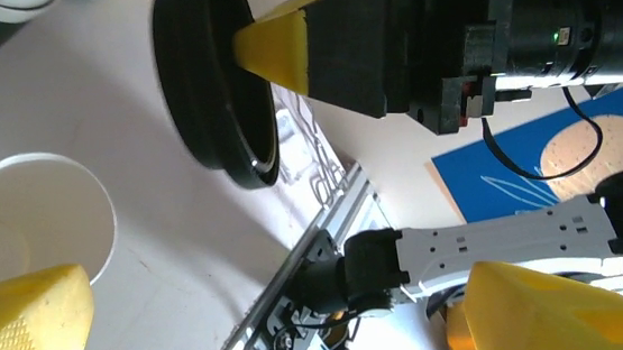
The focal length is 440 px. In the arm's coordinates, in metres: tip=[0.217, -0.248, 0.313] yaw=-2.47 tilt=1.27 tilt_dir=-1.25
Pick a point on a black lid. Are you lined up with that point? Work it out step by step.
Black lid: at (220, 106)
Spot straight below the gripper: below the picture
Offset right in the picture ≈ -0.011 m
Offset up in the picture ≈ 0.049 m
Picture right, in the arm's axes = (cos(yaw), sin(yaw)) = (cos(-2.47), sin(-2.47)) = (-0.783, -0.622)
Picture up, in the arm's axes = (-sin(yaw), cos(yaw)) = (0.622, -0.783)
Move = offset right * picture right + offset up * picture up = -0.011 * (-0.783, -0.622) + 0.049 * (0.622, -0.783) = (0.039, -0.032) m
New position = tip + move = (0.217, -0.248) + (0.039, -0.032) = (0.256, -0.280) m
Length of the move = sqrt(0.039^2 + (-0.032)^2) = 0.050 m
Lined up (within 0.02 m)? 0.050 >= 0.02, so no
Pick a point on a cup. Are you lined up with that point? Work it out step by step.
Cup: at (36, 212)
Spot straight below the gripper: below the picture
Offset right in the picture ≈ 0.017 m
Offset up in the picture ≈ 0.102 m
Picture right, in the arm's axes = (cos(yaw), sin(yaw)) = (cos(-2.47), sin(-2.47)) = (-0.783, -0.622)
Picture up, in the arm's axes = (-sin(yaw), cos(yaw)) = (0.622, -0.783)
Move = offset right * picture right + offset up * picture up = 0.017 * (-0.783, -0.622) + 0.102 * (0.622, -0.783) = (0.050, -0.090) m
New position = tip + move = (0.217, -0.248) + (0.050, -0.090) = (0.267, -0.338) m
Length of the move = sqrt(0.050^2 + (-0.090)^2) = 0.103 m
Lined up (within 0.02 m)? 0.103 >= 0.02, so no
